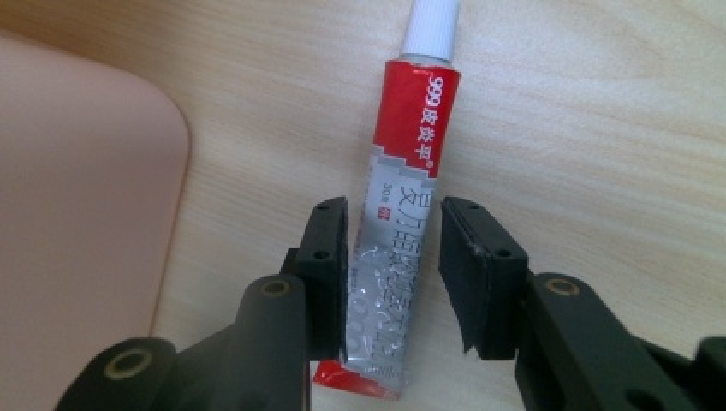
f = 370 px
Operator: What's the camera depth reading for the tube at pixel (403, 225) (centimetres)? No need to be exact.
Robot: ~9cm
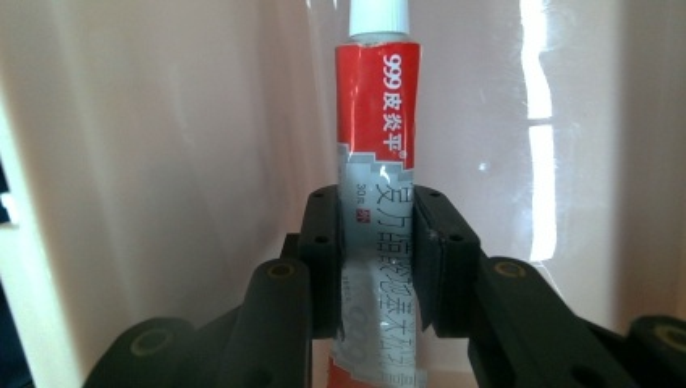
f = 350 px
Operator: What's the camera depth reading for the glossy pink box at pixel (537, 146) (centimetres)? No need to be exact.
Robot: ~15cm
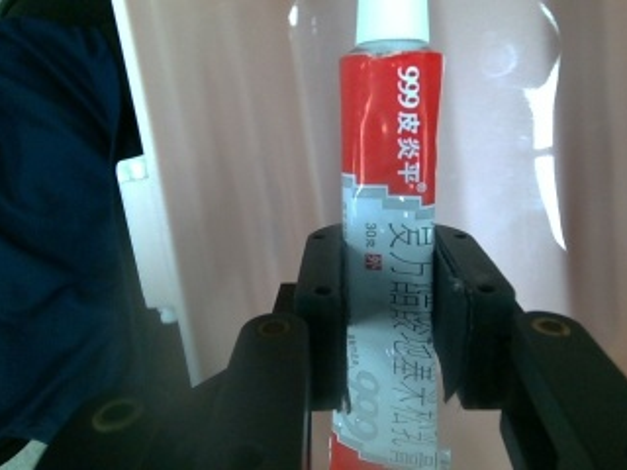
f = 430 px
Operator: What's the camera depth reading for the tube at pixel (388, 147) (centimetres)? No need to be exact.
Robot: ~9cm
